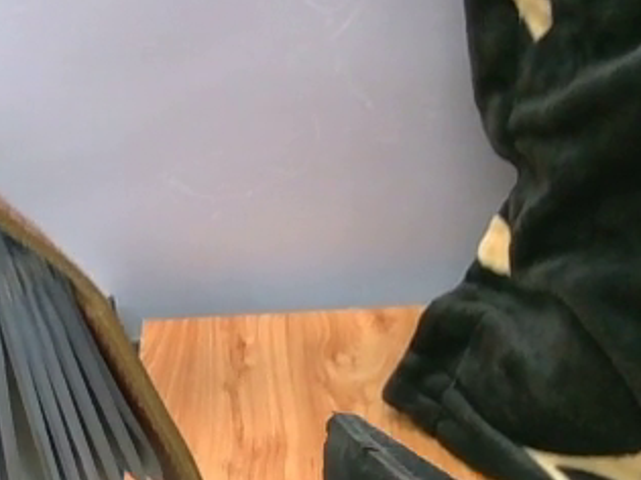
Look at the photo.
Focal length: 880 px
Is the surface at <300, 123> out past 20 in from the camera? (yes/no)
yes
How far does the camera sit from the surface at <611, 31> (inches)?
approximately 20.9 in
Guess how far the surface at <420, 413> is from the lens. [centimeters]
approximately 64.1 cm
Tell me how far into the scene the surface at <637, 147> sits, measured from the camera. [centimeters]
approximately 52.9 cm
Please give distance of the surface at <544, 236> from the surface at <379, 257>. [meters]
approximately 0.212 m
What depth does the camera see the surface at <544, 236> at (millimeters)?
approximately 596 mm
